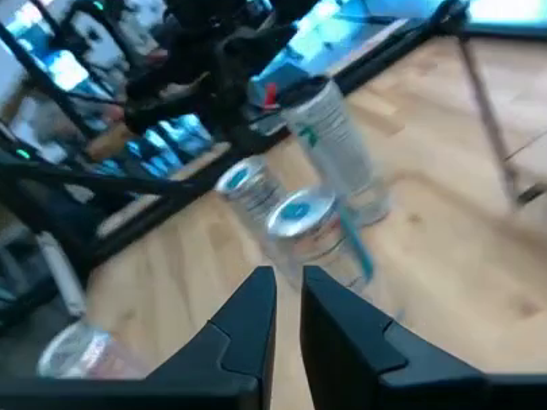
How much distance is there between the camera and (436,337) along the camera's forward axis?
310 mm

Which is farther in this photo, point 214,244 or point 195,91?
point 195,91

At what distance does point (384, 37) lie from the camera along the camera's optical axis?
34.33 inches

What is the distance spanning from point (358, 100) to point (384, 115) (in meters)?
0.106

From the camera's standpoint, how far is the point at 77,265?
2.653 feet

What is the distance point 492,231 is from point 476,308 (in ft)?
0.256

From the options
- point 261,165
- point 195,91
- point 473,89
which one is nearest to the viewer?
point 261,165

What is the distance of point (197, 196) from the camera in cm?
82.9

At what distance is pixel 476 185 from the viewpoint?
1.366 ft

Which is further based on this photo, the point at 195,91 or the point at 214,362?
the point at 195,91

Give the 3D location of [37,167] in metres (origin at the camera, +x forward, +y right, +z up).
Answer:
(0.767, -0.424, 0.067)

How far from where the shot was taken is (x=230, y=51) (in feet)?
2.107

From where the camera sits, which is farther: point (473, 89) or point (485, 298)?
point (473, 89)

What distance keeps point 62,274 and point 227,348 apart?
2.390 ft

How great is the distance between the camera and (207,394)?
3.5cm

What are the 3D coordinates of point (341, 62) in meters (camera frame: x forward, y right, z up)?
(0.883, 0.132, 0.281)

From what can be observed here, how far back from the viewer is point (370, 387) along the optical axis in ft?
0.198

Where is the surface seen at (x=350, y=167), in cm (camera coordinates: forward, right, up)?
(43.3, 7.4, 3.6)

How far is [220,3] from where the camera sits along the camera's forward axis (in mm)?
589

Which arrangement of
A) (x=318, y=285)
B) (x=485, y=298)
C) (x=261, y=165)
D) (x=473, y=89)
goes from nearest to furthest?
(x=318, y=285) < (x=485, y=298) < (x=261, y=165) < (x=473, y=89)

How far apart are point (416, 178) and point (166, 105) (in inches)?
18.21

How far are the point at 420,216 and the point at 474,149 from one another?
0.359 ft

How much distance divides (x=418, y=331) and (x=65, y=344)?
0.289 m
